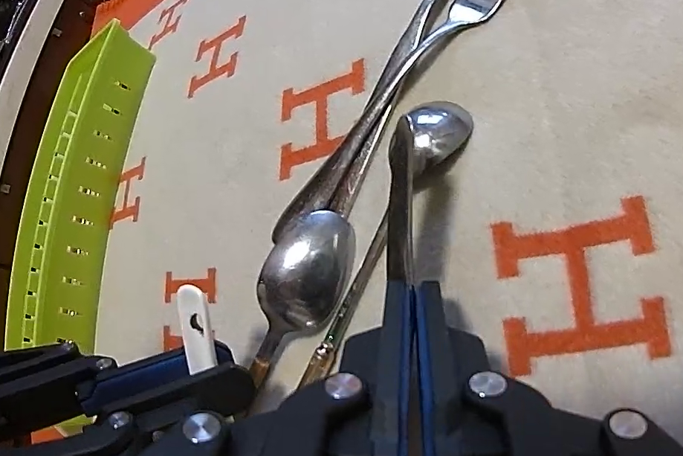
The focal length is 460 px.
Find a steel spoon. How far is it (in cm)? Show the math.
Pixel: (306, 268)
Edges: (258, 277), (327, 318)
Span in pixels = sqrt((327 - 258)^2 + (318 - 277)^2) = 80 px
True span: about 2.7 cm
Distance from the camera = focal length * true span / span in pixels = 460 * 2.7 / 80 = 15.5 cm
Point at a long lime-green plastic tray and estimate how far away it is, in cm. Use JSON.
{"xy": [59, 255], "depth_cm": 22.4}
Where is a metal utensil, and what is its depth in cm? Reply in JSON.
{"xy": [443, 128], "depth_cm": 14.7}
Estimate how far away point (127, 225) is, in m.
0.248
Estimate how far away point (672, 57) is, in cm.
11.9
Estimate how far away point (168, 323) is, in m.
0.197
